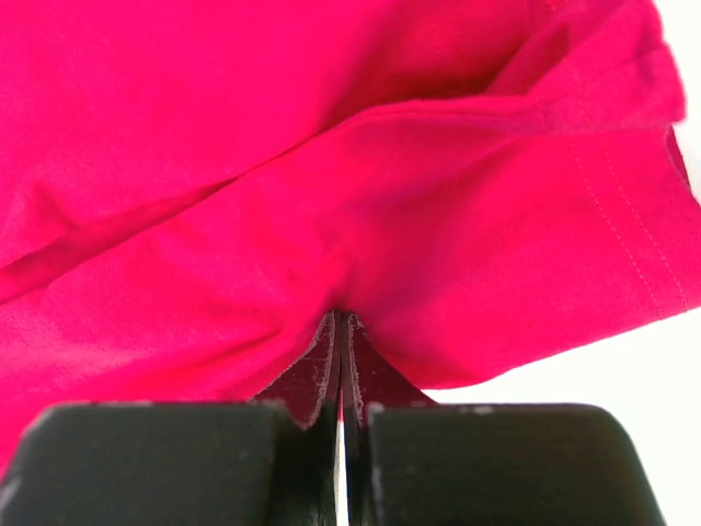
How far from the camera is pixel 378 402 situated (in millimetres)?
76

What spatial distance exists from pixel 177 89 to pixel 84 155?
37mm

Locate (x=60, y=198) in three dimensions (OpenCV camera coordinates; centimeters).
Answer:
(-9.5, -2.1, 13.9)

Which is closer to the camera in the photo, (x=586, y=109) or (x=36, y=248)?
(x=586, y=109)

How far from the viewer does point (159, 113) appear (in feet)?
0.43

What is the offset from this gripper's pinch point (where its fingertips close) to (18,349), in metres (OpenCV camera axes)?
(-0.119, 0.010, 0.006)

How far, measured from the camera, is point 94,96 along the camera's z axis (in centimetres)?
13.2

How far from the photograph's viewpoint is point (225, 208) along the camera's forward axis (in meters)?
0.14

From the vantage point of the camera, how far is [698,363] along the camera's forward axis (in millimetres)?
144

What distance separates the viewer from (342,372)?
9.8 centimetres

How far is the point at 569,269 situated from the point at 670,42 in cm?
6.7

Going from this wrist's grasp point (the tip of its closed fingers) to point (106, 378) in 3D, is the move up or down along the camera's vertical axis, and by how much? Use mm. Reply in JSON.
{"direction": "down", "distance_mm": 22}

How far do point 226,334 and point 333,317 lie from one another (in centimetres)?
3.8

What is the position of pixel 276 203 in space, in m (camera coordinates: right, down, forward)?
(-0.022, -0.019, 0.133)

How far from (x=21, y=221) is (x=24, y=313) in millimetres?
34

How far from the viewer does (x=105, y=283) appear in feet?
0.47

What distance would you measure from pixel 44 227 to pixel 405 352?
0.13m

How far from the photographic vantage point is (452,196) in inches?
5.16

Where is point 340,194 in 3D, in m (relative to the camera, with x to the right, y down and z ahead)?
(-0.003, -0.021, 0.130)

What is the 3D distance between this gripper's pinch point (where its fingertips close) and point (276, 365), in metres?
0.03

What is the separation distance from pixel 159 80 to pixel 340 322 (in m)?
0.09

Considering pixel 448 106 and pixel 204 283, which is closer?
pixel 448 106

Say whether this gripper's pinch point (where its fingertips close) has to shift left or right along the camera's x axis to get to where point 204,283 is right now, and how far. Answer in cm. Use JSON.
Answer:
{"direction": "left", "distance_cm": 4.6}

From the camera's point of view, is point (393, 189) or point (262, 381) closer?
point (393, 189)

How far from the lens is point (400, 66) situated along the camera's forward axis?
123 millimetres
